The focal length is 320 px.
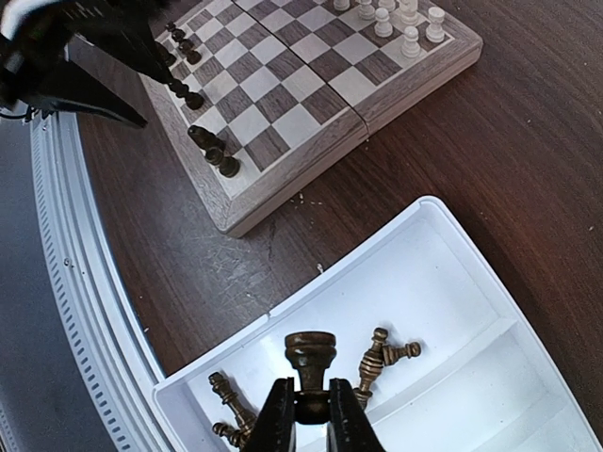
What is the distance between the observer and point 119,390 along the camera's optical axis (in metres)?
0.27

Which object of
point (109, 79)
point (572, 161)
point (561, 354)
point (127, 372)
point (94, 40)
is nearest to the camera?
point (94, 40)

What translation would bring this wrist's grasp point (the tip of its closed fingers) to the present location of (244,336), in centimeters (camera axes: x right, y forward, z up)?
(-4.4, 11.6, -2.3)

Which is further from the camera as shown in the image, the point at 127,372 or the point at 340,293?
the point at 127,372

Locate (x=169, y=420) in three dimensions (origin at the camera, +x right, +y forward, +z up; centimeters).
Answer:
(-11.2, 21.0, -16.0)

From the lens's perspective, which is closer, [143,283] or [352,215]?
[352,215]

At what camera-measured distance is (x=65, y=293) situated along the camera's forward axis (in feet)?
1.03

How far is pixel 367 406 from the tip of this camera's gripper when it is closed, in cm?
15.0

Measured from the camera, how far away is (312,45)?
0.26m

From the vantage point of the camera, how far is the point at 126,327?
11.13 inches

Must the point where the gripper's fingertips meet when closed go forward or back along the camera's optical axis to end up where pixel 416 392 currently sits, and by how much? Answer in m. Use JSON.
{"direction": "forward", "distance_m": 0.095}

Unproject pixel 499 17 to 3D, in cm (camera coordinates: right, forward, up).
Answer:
(20.7, 24.9, 22.0)

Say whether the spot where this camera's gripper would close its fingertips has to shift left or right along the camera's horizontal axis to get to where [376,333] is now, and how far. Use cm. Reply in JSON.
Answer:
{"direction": "right", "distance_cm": 4.7}

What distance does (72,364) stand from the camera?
0.29 metres

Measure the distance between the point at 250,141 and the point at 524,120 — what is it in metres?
0.24

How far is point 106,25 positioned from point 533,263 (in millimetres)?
330

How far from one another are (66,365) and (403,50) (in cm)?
50.4

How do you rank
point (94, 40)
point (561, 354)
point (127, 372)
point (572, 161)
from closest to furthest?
point (94, 40) → point (561, 354) → point (572, 161) → point (127, 372)

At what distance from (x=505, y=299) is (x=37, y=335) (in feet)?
1.76

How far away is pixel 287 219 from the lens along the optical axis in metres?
0.26

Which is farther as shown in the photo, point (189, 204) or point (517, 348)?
point (189, 204)

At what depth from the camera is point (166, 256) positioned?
28.6 cm

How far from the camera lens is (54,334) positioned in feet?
1.02

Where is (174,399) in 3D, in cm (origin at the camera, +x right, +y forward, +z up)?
(-11.2, 23.0, -15.1)

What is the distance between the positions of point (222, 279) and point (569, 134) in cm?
33.6

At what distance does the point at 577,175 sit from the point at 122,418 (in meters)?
0.50

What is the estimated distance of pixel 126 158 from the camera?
0.33 metres
